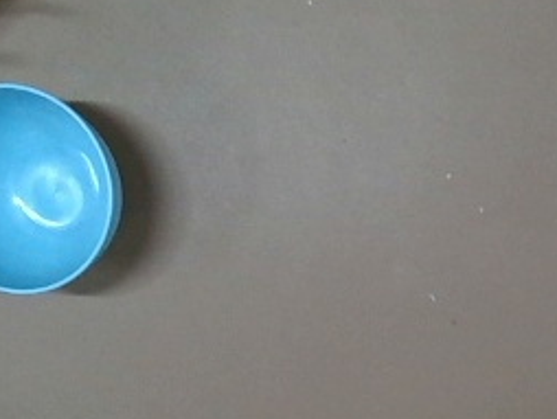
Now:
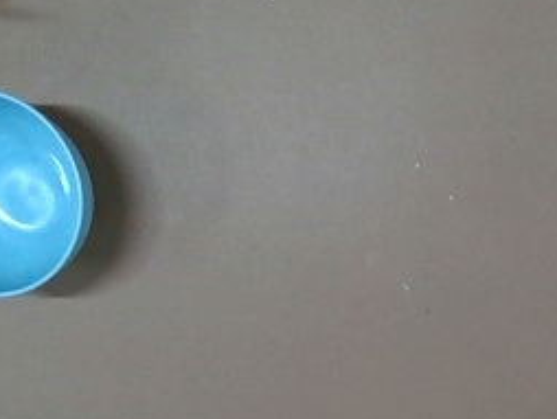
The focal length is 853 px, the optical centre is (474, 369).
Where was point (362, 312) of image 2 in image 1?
[388, 321]
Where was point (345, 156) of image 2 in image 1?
[376, 164]
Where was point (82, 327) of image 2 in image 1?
[104, 326]
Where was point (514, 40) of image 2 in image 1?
[550, 54]
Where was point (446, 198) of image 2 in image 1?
[476, 209]
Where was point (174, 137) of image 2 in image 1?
[205, 138]
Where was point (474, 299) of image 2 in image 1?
[501, 312]
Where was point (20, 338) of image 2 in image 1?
[41, 335]
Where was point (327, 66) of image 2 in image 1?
[362, 73]
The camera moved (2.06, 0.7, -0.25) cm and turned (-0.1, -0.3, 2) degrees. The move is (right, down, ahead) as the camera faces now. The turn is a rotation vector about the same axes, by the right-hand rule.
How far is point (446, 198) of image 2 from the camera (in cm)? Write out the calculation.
Same point in image 1: (476, 209)
Lens distortion: small
With the camera's turn undone = (476, 209) rotated by (0.1, 0.3, -2) degrees = (475, 207)
Parallax in x = 475 − 446 = 29 px
Pixels from centre = 475 − 474 = 1 px
Depth = (focal length × move right − pixels from centre × move ahead) / parallax = (853 × 2.06 − 1 × (-0.25)) / 29 = (1757.18 − (-0.25)) / 29 = 1757.43 / 29 = 60.6 cm
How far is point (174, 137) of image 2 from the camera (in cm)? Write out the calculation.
Same point in image 1: (205, 138)
Lens distortion: small
With the camera's turn undone = (205, 138) rotated by (0.1, 0.3, -2) degrees = (202, 146)
Parallax in x = 202 − 174 = 28 px
Pixels from centre = 202 − 474 = -272 px
Depth = (focal length × move right − pixels from centre × move ahead) / parallax = (853 × 2.06 − (-272) × (-0.25)) / 28 = (1757.18 − 68) / 28 = 1689.18 / 28 = 60.3 cm
